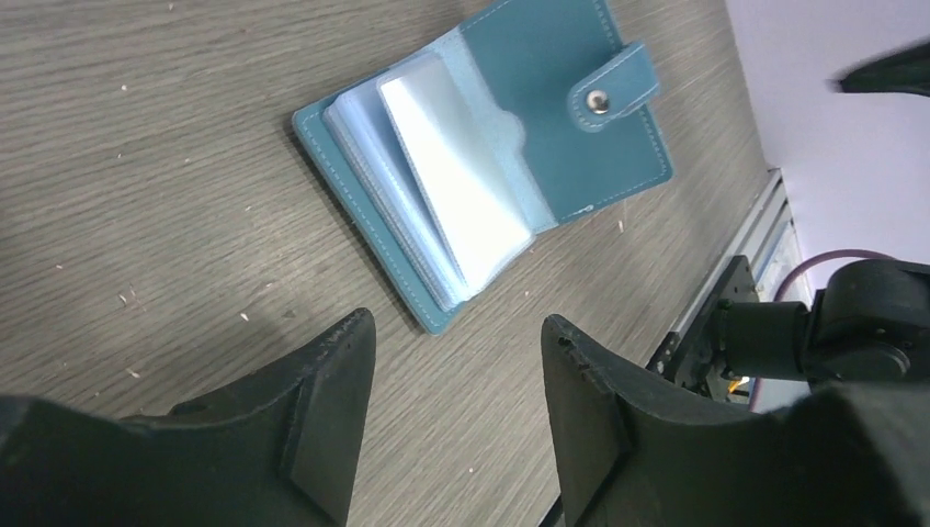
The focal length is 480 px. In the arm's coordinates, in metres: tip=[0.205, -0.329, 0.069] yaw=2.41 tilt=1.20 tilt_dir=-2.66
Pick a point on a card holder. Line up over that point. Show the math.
Card holder: pixel (548, 121)
Going straight down, the gripper lands at: (366, 330)
Error right in the picture ≈ 0.069 m
Error up in the picture ≈ 0.098 m
Picture right, in the arm's axes = (cos(yaw), sin(yaw)) = (cos(2.41), sin(2.41)) = (-0.744, 0.668)
Picture up, in the arm's axes = (-sin(yaw), cos(yaw)) = (-0.668, -0.744)
Move = error right · picture right + error up · picture up = 0.069 · (-0.744, 0.668) + 0.098 · (-0.668, -0.744) = (-0.117, -0.027) m
New position = tip + move = (0.205, -0.329) + (-0.117, -0.027) = (0.088, -0.356) m
Distance to move = √((-0.117)² + (-0.027)²) = 0.120 m
Lined up before moving (within 0.02 m)? 0.120 ≥ 0.02, so no
